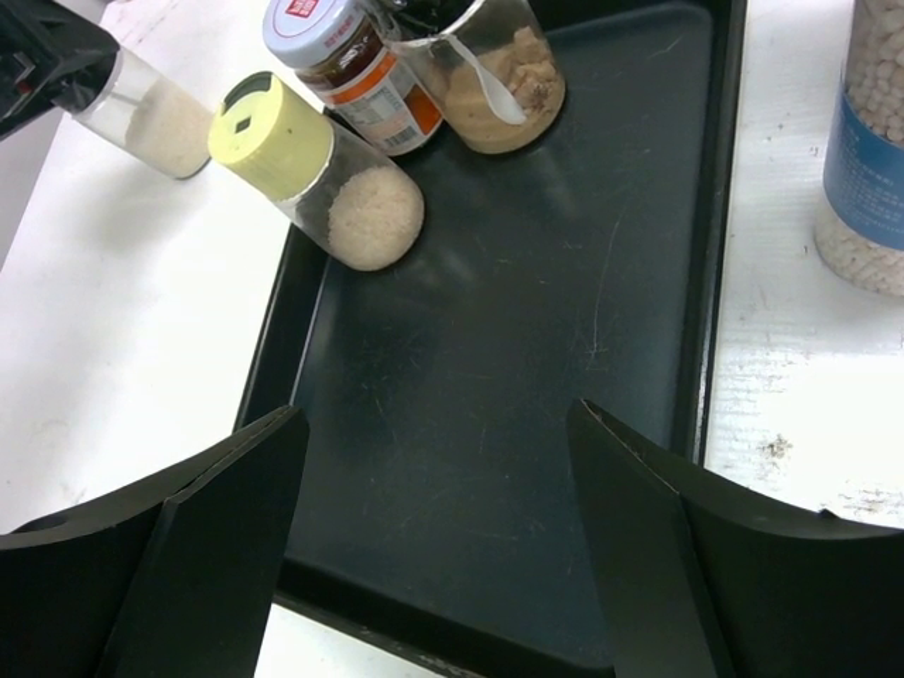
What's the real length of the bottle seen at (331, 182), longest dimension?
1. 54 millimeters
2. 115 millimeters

2

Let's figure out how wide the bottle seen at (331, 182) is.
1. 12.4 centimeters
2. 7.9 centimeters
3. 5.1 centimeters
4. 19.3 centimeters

3

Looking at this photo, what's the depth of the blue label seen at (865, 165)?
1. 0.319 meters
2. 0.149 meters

2

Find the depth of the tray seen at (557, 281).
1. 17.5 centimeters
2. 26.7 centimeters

2

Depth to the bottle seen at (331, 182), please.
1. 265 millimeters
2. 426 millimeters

1

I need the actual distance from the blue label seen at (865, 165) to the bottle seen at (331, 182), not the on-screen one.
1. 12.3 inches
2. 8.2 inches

2

